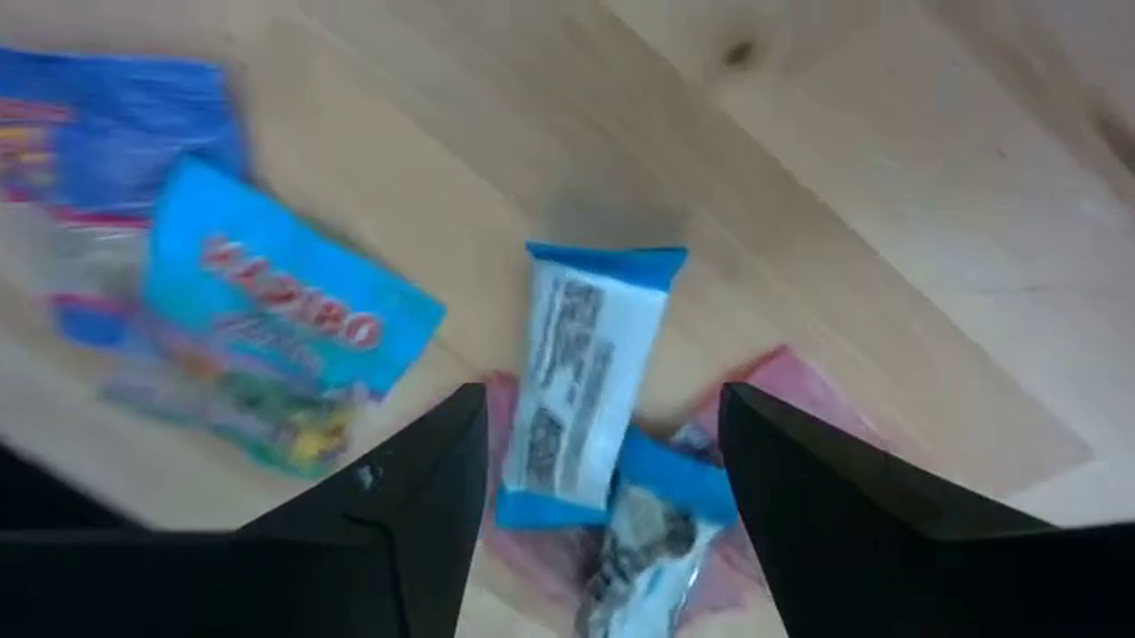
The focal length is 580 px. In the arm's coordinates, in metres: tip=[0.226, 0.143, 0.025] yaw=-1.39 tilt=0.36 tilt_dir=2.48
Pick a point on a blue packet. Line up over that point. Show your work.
Blue packet: at (600, 289)
Spot straight below the gripper: (640, 349)
Offset right in the picture ≈ -0.010 m
Offset up in the picture ≈ 0.012 m
Picture right, in the arm's axes = (cos(yaw), sin(yaw)) = (cos(-1.39), sin(-1.39)) = (0.180, -0.984)
Picture up, in the arm's axes = (-sin(yaw), cos(yaw)) = (0.984, 0.180)
Move = offset right * picture right + offset up * picture up = -0.010 * (0.180, -0.984) + 0.012 * (0.984, 0.180) = (0.010, 0.012) m
Target = tip + move = (0.226, 0.143) + (0.010, 0.012) = (0.236, 0.155) m
Distance to move = sqrt(0.010^2 + 0.012^2) = 0.016 m
Lined up before the move (within 0.02 m)? 0.016 < 0.02, so yes
